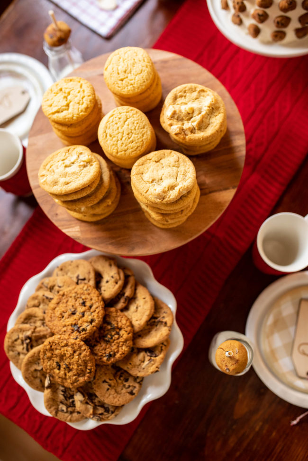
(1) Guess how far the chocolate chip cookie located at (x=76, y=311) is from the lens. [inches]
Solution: 28.7
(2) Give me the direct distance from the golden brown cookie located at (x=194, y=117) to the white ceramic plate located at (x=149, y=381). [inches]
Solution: 15.3
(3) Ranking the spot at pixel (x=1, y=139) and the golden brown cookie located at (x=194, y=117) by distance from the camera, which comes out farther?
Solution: spot at pixel (x=1, y=139)
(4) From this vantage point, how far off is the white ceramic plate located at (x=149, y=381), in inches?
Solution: 30.1
